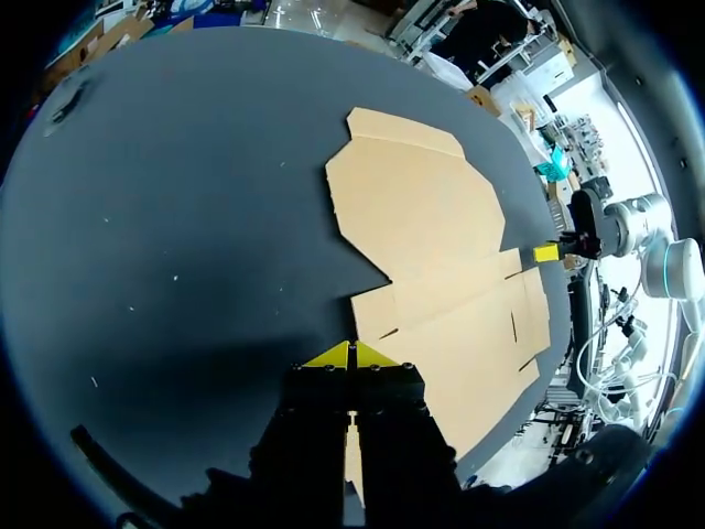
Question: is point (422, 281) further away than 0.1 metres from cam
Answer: Yes

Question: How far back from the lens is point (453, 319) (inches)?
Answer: 7.9 inches

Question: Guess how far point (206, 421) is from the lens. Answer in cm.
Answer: 9.7 centimetres

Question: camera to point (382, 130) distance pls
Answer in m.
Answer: 0.219 metres

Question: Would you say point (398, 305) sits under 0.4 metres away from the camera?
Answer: Yes

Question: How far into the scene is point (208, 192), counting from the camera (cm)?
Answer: 13.3 centimetres

